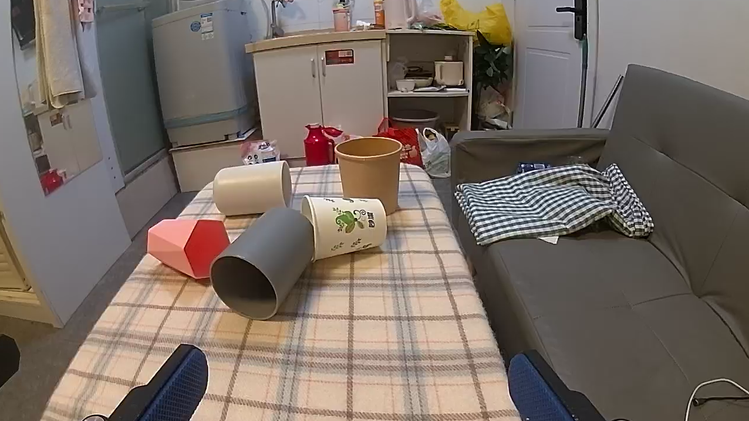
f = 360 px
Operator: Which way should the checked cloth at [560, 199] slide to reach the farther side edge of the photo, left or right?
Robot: left
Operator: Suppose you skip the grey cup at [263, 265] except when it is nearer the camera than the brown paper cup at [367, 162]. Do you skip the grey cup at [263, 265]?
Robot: no
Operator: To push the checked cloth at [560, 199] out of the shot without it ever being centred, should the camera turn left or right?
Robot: left
